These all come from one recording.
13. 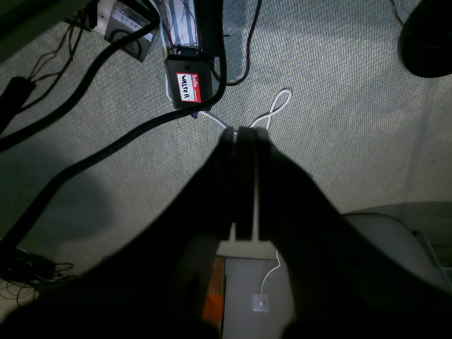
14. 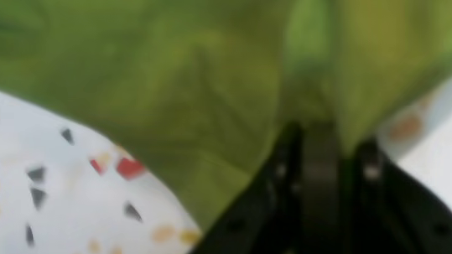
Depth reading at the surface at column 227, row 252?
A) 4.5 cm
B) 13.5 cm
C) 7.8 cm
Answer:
C)
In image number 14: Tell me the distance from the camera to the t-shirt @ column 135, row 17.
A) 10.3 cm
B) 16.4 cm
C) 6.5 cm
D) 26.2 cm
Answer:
B)
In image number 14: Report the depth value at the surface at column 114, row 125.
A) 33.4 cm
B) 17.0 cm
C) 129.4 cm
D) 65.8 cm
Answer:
B)
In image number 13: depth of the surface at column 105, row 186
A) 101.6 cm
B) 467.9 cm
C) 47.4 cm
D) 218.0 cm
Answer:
A)
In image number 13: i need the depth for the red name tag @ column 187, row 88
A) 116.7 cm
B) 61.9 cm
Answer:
B)
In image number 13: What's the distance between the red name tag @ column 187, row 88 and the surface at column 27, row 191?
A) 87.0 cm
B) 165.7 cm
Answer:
A)
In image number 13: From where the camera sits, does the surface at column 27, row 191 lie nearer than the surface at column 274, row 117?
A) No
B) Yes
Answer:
A)
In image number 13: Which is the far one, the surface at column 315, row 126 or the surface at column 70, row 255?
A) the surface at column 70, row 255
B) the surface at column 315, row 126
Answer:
A)
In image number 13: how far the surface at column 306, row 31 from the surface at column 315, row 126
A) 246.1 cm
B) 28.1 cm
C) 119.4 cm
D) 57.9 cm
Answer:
B)
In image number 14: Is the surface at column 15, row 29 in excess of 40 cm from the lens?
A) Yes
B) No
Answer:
B)
